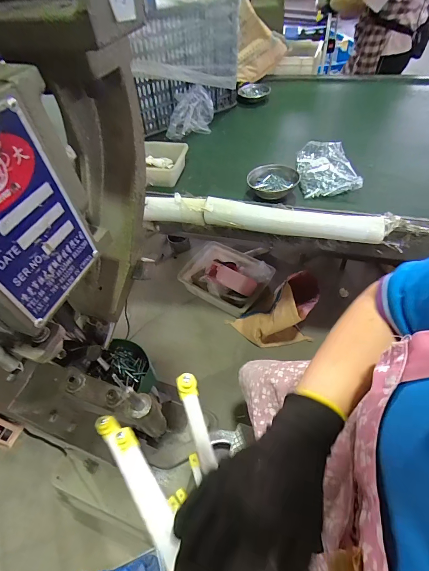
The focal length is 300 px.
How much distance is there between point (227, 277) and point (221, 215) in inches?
32.02

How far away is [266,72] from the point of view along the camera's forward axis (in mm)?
1552

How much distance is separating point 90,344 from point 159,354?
1.361 m

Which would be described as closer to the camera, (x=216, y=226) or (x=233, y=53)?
(x=216, y=226)

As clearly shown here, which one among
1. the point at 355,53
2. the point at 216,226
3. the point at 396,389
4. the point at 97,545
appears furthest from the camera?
the point at 355,53

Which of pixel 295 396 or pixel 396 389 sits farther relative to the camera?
pixel 295 396

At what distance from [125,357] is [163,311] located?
107.9cm

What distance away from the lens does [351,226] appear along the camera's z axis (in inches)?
31.86

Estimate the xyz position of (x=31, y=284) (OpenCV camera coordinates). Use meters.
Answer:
(-0.110, 0.000, 0.182)

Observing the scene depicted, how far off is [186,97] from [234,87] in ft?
0.978

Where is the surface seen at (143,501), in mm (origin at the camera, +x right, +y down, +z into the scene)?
(-79, 242, 337)

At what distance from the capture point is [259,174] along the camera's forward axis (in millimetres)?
959

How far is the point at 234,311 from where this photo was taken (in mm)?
1645

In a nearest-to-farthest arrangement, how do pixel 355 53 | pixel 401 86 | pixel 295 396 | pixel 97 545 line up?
pixel 295 396
pixel 97 545
pixel 401 86
pixel 355 53

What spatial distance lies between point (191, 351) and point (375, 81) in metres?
1.600

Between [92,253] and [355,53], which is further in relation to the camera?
[355,53]

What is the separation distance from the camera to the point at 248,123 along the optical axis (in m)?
1.438

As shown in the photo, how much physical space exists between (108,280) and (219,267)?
138.7cm

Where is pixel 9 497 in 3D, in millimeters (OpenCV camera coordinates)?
(-818, 845, 1200)

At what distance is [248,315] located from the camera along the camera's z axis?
5.364 ft

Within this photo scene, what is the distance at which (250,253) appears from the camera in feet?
6.328

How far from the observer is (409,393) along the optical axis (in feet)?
0.643

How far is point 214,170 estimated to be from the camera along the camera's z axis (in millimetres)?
1055
